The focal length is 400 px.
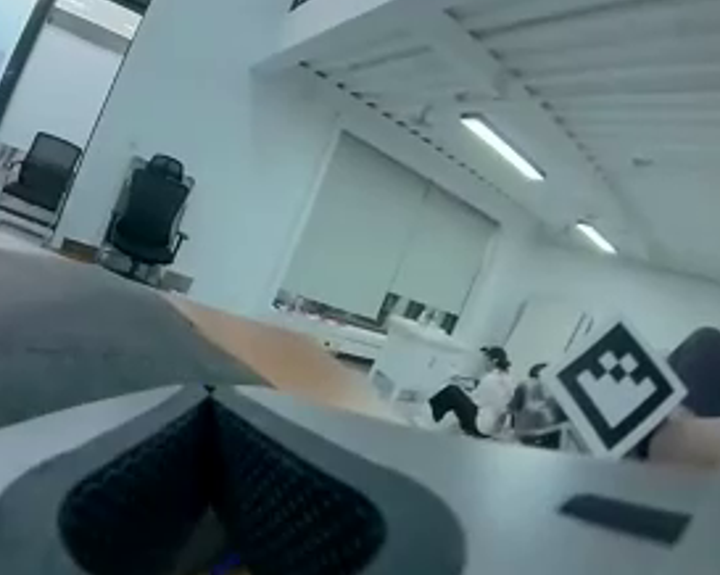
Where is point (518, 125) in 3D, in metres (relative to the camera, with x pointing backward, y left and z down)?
(-3.431, -1.443, -1.319)

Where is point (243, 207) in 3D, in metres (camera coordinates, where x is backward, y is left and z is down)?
(-3.881, 1.143, -0.797)

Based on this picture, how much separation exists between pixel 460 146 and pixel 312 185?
1.89 metres

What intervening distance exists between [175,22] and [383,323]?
173.15 inches

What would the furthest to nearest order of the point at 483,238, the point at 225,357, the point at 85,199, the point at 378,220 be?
the point at 483,238 → the point at 378,220 → the point at 85,199 → the point at 225,357

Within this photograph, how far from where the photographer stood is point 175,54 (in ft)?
9.87

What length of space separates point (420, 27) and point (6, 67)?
3.62m

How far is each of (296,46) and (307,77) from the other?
3.195 feet

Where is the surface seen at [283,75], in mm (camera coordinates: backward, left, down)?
(-3700, 678, -2169)

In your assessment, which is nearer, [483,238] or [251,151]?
[251,151]

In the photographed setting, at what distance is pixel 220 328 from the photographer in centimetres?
85.3

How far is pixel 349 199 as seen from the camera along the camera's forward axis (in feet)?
15.36

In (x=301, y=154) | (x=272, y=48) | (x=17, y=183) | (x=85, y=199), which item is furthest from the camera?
(x=301, y=154)

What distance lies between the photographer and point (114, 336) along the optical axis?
0.22 meters

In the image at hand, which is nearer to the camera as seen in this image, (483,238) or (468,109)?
(468,109)

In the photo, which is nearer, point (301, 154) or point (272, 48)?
point (272, 48)

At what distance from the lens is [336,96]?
412.8 cm

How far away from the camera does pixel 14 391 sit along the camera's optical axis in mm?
140

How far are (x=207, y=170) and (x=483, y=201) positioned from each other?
4.07 meters

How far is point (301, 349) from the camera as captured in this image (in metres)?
1.02

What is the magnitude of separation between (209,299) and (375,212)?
7.406 ft

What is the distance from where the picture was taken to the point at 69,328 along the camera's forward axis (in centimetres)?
19.6

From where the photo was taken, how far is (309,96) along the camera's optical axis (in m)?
3.94
